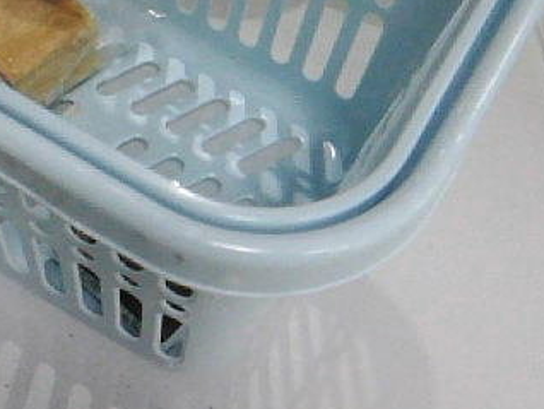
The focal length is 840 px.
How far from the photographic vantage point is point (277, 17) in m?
0.42

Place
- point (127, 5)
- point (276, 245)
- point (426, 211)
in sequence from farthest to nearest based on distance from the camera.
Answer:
point (127, 5) > point (426, 211) > point (276, 245)

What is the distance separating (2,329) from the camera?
0.37 m

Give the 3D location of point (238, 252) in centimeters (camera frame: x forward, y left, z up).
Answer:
(20.5, 0.8, -1.2)

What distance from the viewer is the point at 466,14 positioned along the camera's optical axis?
10.62 inches

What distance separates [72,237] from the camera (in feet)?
0.96

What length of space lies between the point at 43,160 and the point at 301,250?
0.07 m

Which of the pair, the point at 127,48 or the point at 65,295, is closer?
the point at 65,295

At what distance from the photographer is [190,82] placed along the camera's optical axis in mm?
457

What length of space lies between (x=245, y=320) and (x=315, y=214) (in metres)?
0.10

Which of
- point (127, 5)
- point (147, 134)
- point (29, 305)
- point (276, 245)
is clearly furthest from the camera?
point (127, 5)

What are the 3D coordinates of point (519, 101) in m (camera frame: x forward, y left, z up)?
(0.501, -0.136, 0.056)

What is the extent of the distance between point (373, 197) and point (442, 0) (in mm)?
170

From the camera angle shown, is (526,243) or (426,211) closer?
(426,211)

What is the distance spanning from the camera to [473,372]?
407 mm

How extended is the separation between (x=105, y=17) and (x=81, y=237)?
0.701 feet

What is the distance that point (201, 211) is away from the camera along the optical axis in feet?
0.68

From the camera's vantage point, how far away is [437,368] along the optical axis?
0.40 metres

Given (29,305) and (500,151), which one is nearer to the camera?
(29,305)

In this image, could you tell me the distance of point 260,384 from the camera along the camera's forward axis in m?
0.38

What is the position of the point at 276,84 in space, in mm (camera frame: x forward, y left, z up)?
(456, -2, 63)

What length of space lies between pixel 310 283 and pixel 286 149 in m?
0.23

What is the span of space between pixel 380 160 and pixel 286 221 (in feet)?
0.13
